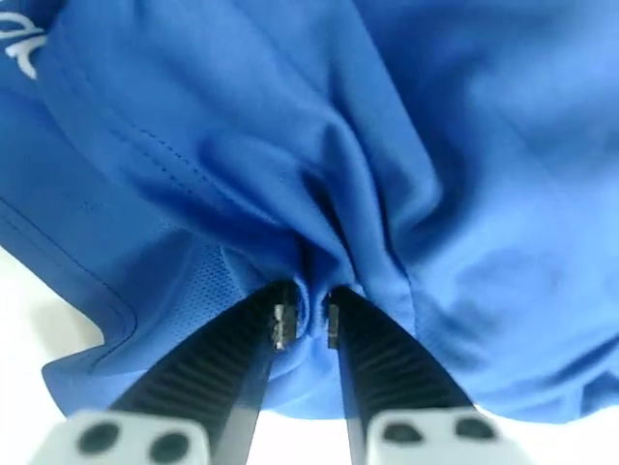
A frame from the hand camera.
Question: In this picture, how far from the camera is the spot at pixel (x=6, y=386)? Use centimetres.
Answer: About 17.9 cm.

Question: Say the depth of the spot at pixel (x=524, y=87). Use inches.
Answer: About 4.8 in.

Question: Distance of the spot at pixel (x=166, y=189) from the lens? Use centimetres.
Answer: About 13.5 cm.

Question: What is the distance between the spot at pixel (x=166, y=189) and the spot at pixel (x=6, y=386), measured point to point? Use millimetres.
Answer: About 120 mm.

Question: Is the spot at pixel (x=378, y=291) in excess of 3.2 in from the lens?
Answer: Yes.

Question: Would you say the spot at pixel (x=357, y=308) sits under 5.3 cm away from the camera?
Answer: No.

